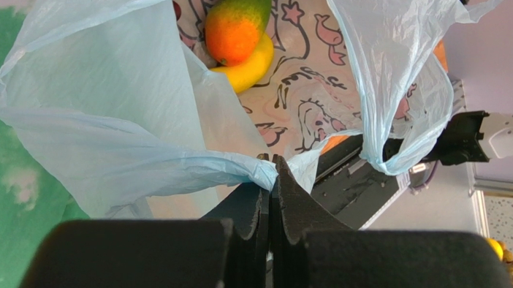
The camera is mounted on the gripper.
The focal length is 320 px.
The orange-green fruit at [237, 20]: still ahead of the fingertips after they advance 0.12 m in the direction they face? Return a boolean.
true
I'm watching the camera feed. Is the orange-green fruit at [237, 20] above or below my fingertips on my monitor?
above
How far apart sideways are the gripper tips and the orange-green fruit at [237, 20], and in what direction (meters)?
0.039 to the left
